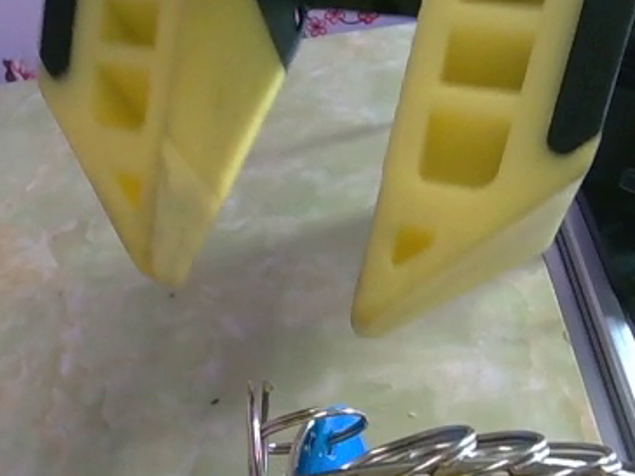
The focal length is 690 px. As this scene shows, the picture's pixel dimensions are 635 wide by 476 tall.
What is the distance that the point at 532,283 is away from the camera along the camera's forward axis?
0.35m

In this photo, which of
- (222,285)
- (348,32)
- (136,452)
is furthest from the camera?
(348,32)

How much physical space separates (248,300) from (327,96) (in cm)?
23.1

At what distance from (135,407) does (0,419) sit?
0.229 feet

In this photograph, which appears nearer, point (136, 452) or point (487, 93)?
point (487, 93)

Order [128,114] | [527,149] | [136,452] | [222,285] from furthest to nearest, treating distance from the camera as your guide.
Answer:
[222,285] > [136,452] > [128,114] > [527,149]

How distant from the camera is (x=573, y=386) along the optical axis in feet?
0.97

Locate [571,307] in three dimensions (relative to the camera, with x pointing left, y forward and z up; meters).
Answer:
(-0.119, 0.335, -0.033)

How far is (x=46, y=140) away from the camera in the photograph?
555 millimetres

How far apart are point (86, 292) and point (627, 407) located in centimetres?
28.2

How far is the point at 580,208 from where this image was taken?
0.39 metres

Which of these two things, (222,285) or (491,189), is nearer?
(491,189)

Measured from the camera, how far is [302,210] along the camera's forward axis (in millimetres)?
423

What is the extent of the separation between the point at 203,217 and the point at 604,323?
0.828ft

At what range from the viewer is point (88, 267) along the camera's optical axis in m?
0.41

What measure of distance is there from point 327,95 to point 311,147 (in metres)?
0.08

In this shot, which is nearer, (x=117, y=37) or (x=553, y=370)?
(x=117, y=37)

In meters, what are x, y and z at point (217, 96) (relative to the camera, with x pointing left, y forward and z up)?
(0.018, 0.121, 0.025)

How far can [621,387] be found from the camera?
11.56 inches

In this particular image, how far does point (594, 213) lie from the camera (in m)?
0.37

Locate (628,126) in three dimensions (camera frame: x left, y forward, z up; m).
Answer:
(-0.152, 0.356, 0.055)

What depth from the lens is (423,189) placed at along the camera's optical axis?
95 millimetres
